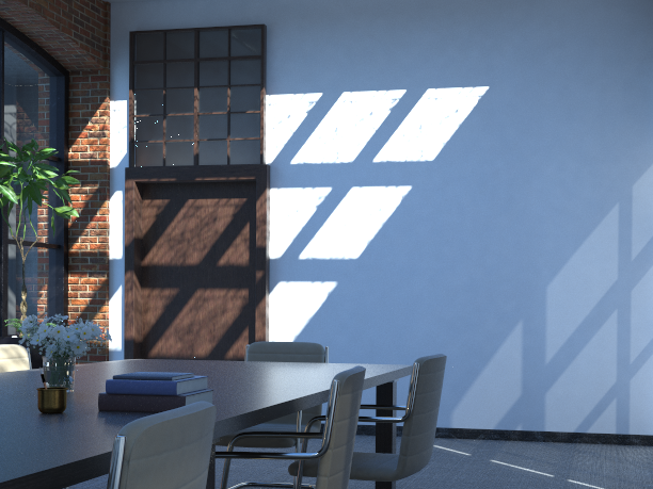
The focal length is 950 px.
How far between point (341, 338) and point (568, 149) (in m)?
2.58

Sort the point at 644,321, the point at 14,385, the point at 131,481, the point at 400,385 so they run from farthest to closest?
1. the point at 400,385
2. the point at 644,321
3. the point at 14,385
4. the point at 131,481

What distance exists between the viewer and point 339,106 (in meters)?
8.64

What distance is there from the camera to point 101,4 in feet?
30.4

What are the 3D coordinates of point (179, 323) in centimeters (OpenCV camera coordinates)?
(-137, 75, 902)

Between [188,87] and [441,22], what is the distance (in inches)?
94.6

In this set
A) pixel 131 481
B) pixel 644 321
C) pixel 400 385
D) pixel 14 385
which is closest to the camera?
pixel 131 481

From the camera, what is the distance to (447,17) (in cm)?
841

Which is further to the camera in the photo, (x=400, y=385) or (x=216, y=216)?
(x=216, y=216)

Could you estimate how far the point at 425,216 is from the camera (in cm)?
834

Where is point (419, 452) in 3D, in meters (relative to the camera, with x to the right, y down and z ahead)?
(0.44, 0.98, 4.38)

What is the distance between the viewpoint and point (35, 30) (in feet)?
28.3

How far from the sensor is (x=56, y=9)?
8542 millimetres

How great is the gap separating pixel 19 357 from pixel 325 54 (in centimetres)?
439

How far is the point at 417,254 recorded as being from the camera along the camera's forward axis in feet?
27.3

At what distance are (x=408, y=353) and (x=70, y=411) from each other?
18.0 ft

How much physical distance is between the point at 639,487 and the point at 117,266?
211 inches

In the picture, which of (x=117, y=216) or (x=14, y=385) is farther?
(x=117, y=216)

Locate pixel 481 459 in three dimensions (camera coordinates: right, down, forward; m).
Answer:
(1.17, 1.63, 6.98)

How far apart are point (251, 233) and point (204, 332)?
1.03 meters

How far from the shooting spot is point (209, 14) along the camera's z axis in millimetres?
9063

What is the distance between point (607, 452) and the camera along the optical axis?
7.32 metres

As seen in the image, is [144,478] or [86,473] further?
[86,473]
